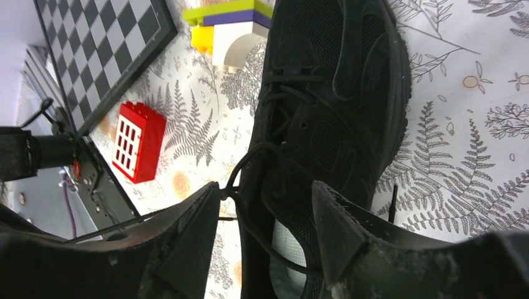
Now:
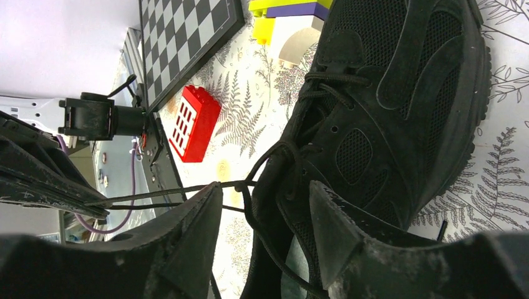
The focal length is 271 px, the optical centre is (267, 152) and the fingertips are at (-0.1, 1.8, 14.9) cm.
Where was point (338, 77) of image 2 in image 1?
[296, 78]
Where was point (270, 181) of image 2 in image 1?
[255, 182]
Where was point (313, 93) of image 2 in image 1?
[275, 95]
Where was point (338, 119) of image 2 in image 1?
[304, 115]
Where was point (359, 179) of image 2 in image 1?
[334, 165]
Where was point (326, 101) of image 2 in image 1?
[287, 101]
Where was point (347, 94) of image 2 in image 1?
[307, 93]
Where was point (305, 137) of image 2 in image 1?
[277, 137]
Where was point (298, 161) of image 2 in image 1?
[282, 160]
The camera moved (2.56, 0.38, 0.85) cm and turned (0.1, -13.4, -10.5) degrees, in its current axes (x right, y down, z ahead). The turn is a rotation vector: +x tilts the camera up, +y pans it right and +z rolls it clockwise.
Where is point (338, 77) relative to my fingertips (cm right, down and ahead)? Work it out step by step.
In image 1: (296, 78)
Lens distortion: small
Corrected for the turn = (296, 78) rotated by (-0.1, 13.4, 10.5) degrees = (377, 87)
Shift in x = 377 - 338 = 39 px
Pixels from centre = 377 - 267 = 110 px
Depth = (focal length * move right - pixels from centre * move ahead) / shift = (271 * 2.56 - 110 * 0.85) / 39 = (693.76 - 93.5) / 39 = 600.26 / 39 = 15.4 cm
Right of the camera = (x - centre x) * depth / focal length = (338 - 267) * 15.4 / 271 = 4.0 cm
Down from the camera = (y - centre y) * depth / focal length = (77 - 152) * 15.4 / 271 = -4.3 cm
Offset = (right, down, depth) - fingertips = (4.0, -4.3, 15.4) - (-0.1, 1.8, 14.9) = (4.1, -6.1, 0.5) cm
Between the fingers? no
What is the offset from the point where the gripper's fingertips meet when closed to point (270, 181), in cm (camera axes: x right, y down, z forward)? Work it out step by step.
In image 1: (255, 182)
Lens distortion: small
Corrected for the turn = (255, 182) rotated by (-0.1, 13.4, 10.5) degrees = (313, 186)
Shift in x = 313 - 270 = 43 px
Pixels from centre = 313 - 267 = 46 px
Depth = (focal length * move right - pixels from centre * move ahead) / shift = (271 * 2.56 - 46 * 0.85) / 43 = (693.76 - 39.1) / 43 = 654.66 / 43 = 15.2 cm
Right of the camera = (x - centre x) * depth / focal length = (270 - 267) * 15.2 / 271 = 0.2 cm
Down from the camera = (y - centre y) * depth / focal length = (181 - 152) * 15.2 / 271 = 1.6 cm
Offset = (right, down, depth) - fingertips = (0.2, 1.6, 15.2) - (-0.1, 1.8, 14.9) = (0.3, -0.2, 0.3) cm
Between the fingers? yes
